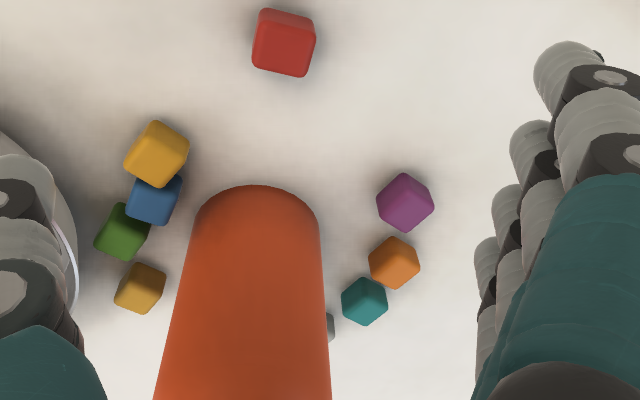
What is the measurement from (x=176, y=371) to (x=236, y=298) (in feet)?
0.126

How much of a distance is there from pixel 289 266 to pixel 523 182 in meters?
0.136

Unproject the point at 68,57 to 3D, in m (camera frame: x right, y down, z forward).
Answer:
(-0.120, -0.068, 0.228)

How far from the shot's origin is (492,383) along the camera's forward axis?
0.075 meters

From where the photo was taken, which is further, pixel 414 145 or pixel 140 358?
pixel 140 358

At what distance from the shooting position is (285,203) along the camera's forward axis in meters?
0.275

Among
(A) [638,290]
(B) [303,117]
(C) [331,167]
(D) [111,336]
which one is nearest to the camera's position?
(A) [638,290]

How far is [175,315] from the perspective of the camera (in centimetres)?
22.8

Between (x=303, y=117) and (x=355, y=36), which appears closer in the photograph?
(x=355, y=36)

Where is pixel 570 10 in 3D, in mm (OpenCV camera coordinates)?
(118, -89, 227)

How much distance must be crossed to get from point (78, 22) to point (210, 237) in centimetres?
11.8

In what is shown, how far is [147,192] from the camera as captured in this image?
25.3 centimetres

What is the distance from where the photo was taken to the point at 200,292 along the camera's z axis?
223 mm

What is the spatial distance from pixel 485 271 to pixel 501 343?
7.9 cm

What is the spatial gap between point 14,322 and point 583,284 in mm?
92

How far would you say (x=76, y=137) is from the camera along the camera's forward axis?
0.837 feet

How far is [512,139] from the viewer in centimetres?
13.9

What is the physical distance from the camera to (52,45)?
0.736ft

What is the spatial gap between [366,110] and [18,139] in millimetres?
185

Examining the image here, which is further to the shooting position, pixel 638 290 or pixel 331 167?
pixel 331 167

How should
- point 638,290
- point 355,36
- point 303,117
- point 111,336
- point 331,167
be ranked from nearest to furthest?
point 638,290, point 355,36, point 303,117, point 331,167, point 111,336

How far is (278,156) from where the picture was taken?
269 millimetres

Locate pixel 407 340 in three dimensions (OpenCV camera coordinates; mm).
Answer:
(70, 112, 384)
